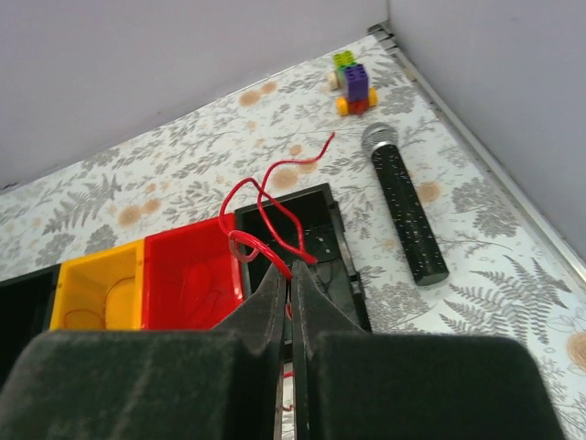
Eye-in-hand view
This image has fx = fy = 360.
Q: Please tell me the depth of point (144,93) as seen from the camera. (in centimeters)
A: 63.9
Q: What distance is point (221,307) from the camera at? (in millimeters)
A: 464
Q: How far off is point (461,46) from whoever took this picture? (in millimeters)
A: 478
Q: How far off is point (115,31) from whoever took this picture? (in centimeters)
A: 54.6
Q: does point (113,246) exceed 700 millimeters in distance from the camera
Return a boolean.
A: false
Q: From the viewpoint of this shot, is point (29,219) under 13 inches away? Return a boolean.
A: false
